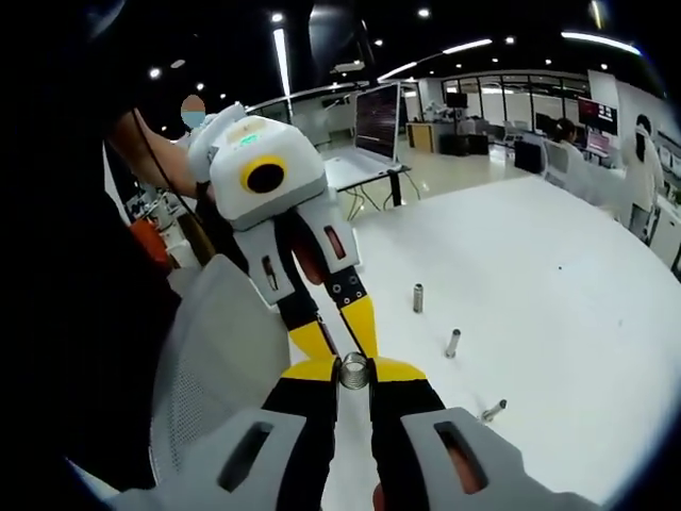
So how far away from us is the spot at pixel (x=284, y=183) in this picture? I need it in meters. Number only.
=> 0.124
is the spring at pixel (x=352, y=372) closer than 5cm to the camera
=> No.
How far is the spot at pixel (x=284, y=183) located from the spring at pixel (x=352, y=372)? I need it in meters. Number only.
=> 0.112
